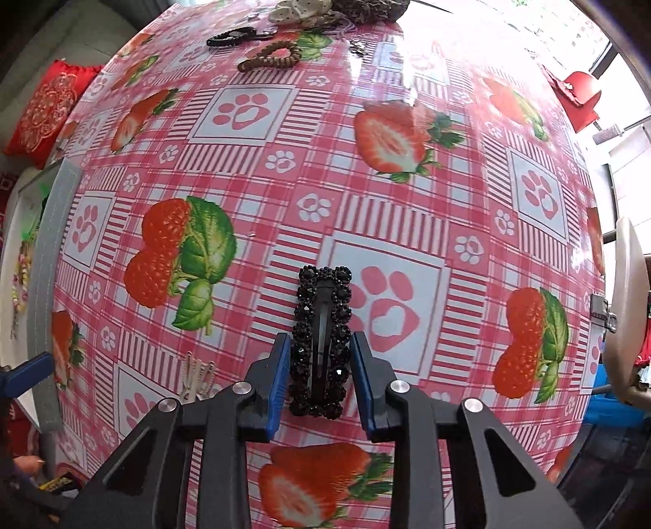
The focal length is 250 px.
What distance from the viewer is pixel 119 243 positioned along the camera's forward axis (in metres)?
0.148

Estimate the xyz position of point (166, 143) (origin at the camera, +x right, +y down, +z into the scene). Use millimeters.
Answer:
(-129, -114, 161)

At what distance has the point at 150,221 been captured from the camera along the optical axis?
148 millimetres

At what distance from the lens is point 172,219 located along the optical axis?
14.7 centimetres

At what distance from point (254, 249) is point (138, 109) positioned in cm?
24.0

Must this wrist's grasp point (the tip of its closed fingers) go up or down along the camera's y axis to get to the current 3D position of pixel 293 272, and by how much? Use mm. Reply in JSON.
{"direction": "up", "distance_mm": 39}

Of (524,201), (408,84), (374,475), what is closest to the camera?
(374,475)

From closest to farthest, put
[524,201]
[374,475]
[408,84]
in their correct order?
[374,475], [524,201], [408,84]

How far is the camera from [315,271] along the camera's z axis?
132mm

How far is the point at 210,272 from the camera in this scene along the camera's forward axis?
140 mm

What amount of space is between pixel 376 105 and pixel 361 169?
0.068m

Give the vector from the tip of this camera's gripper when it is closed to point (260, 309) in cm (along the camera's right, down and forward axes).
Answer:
(-3.3, -1.9, 0.6)

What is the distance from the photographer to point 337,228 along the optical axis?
0.141 m

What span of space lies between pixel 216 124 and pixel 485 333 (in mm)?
243

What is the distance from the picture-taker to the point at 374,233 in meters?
0.138

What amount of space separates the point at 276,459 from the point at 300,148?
197 millimetres

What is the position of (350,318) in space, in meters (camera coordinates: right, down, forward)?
(0.016, 0.020, 0.125)

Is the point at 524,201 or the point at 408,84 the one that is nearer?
the point at 524,201

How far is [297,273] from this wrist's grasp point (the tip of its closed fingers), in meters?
0.042

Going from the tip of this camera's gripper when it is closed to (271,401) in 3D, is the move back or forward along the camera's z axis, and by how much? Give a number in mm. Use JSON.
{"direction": "back", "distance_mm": 54}

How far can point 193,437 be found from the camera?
6.4 cm

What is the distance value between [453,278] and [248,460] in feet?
0.545

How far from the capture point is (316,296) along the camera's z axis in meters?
0.128

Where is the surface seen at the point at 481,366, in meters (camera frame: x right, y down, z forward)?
(0.099, 0.054, 0.123)

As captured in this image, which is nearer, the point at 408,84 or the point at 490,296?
the point at 490,296

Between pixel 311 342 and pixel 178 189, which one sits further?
pixel 178 189

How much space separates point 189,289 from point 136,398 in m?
0.095
